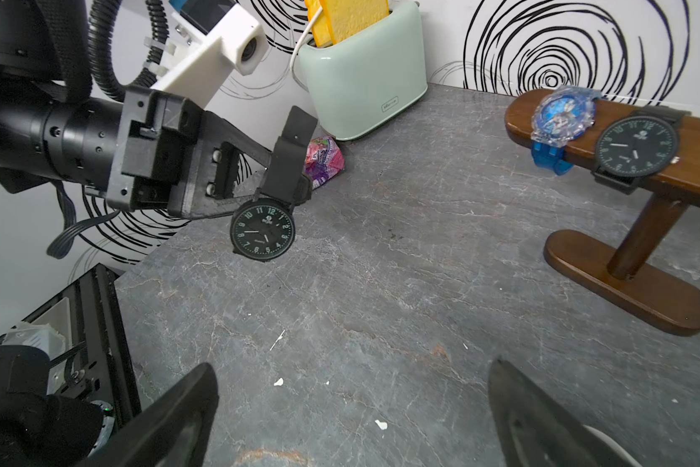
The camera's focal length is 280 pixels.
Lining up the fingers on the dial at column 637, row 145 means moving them 18.4 centimetres right and 4.4 centimetres up.
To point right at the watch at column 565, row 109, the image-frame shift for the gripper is up.
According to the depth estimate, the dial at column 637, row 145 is 18.4 centimetres from the camera.
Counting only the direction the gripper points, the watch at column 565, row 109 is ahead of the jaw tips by 15.9 centimetres.
